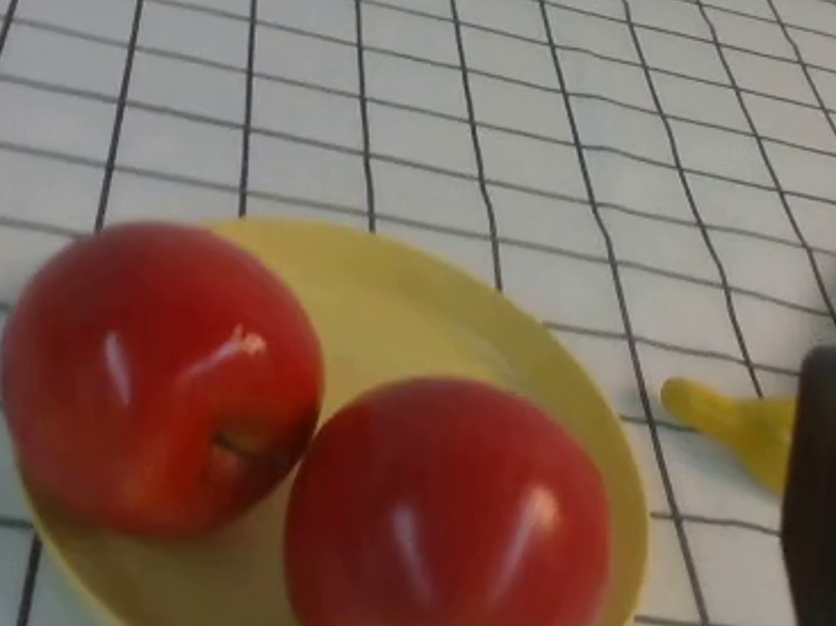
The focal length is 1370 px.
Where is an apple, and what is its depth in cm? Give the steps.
Position in the image: (158, 356)
Opposite edges: (1, 380), (322, 380)
Apparent size = 322 - 1 = 321 px
Physical size ~ 7.9 cm
Distance = focal length * physical size / apparent size = 1370 * 7.9 / 321 = 33.7 cm
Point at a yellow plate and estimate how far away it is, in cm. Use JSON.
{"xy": [199, 606], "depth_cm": 36.0}
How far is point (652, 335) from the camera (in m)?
0.501
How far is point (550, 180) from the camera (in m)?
0.564
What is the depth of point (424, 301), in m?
0.470
